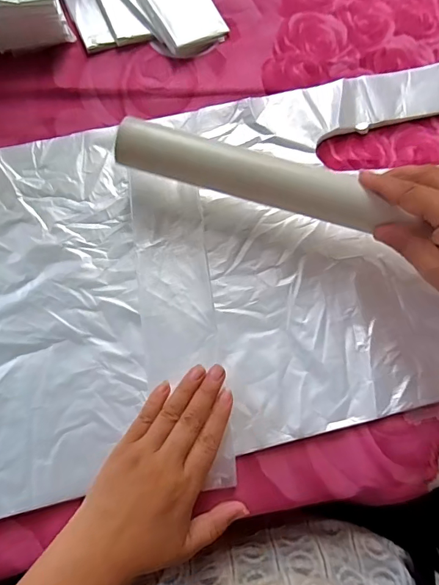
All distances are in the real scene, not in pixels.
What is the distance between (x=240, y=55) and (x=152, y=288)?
0.254 metres

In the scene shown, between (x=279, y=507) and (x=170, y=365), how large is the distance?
0.140 m

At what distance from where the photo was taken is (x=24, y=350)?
0.337m

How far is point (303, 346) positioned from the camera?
0.354 meters

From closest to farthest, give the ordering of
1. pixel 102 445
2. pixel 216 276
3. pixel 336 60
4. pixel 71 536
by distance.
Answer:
pixel 71 536, pixel 102 445, pixel 216 276, pixel 336 60

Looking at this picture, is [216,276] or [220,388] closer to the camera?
[220,388]

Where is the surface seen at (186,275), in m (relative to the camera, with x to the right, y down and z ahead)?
(-0.029, -0.015, 0.362)

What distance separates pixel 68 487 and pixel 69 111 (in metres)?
0.329

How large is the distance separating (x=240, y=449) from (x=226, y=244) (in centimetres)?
17.0

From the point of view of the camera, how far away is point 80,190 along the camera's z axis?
370 millimetres

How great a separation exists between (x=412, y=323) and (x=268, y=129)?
21.5cm

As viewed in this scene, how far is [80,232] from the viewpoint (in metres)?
0.361

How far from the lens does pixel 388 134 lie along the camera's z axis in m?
0.408

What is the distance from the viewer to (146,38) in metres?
0.412

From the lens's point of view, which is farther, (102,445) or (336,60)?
(336,60)

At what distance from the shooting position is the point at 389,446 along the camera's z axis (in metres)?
0.346

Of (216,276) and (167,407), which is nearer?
(167,407)

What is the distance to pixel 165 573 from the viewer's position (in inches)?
14.36

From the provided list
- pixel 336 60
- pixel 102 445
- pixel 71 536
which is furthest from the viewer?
pixel 336 60

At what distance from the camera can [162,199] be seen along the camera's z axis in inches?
14.67

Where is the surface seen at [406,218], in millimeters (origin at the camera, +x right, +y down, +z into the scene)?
(136, -54, 311)

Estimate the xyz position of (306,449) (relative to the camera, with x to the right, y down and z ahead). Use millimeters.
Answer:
(69, 125, 343)

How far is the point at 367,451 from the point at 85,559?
217 mm
